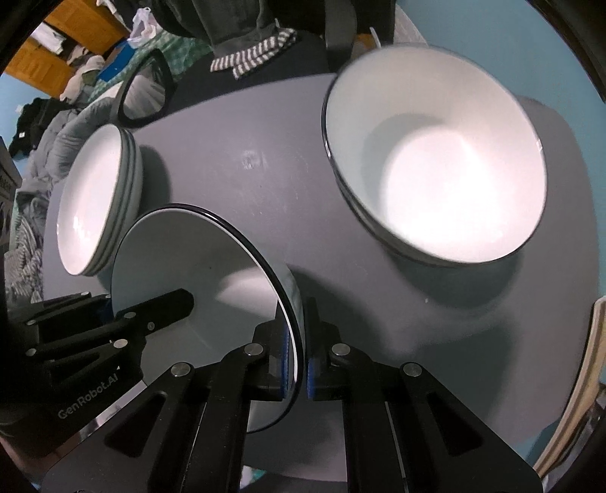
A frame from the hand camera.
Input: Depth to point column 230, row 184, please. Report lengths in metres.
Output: Roughly 0.186 m from the viewpoint.
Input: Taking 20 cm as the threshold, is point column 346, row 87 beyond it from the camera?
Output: no
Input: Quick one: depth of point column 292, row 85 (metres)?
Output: It's 0.181 m away.
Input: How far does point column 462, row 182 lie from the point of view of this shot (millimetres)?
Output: Looks like 123 mm.
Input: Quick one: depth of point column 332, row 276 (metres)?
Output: Looks like 0.161 m.
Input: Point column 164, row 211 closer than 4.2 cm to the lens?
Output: no
